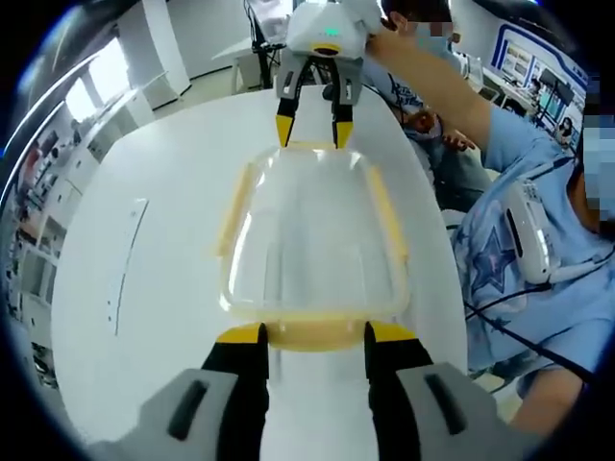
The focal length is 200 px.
what is distance between the point at (195, 181) and the point at (270, 211)
Report lengths in m.
0.216

Range to the point at (316, 157)? Report lengths in m.
0.260

Range to the point at (293, 117)? Report lengths in m.
0.218

Measured from the camera, is the point at (195, 181) farther than the point at (441, 230)? Answer yes or no.
Yes.

How much further from the camera does the point at (270, 211) appear to be than the point at (308, 337)? Report lengths in m.
0.136

